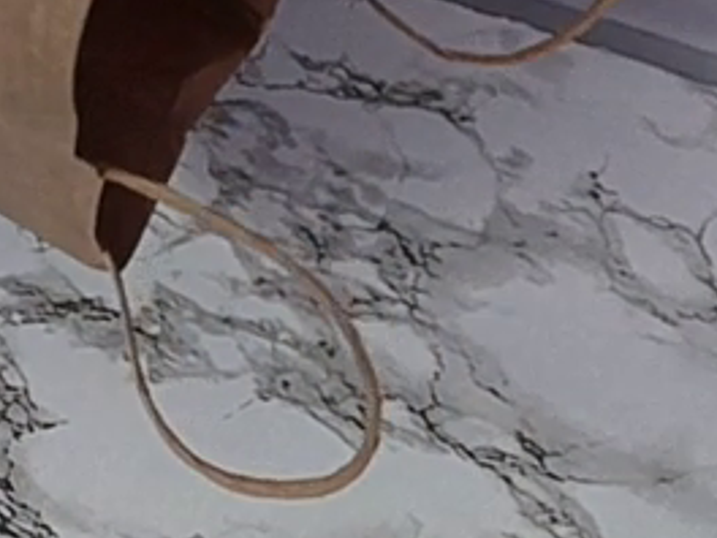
Query: Hey, which is nearer the camera, the point at [351, 381] or the point at [319, 175]?
Result: The point at [351, 381].
Query: What depth does the camera see the point at [585, 156] at?
Result: 0.395 metres.
Query: Which lies at the greater depth: the point at [536, 52] or the point at [536, 294]?
Result: The point at [536, 52].
Query: please estimate depth for the point at [275, 177]
Result: 0.415 metres.
Query: Along the viewing direction, how far away is the point at [148, 264]?
Result: 0.398 metres.
Query: Work out how far the point at [275, 177] is from the point at [536, 52].
Result: 0.135 metres.
Query: So how far is the point at [351, 381] from the point at [319, 175]?
Result: 0.104 metres.
